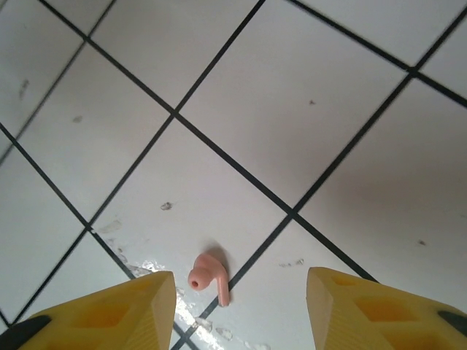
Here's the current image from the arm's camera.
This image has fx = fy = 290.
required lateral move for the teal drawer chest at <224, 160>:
no teal drawer chest in this image
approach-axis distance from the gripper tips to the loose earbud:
2.1 inches
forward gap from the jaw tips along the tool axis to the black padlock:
black padlock not visible
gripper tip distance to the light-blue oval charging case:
not found
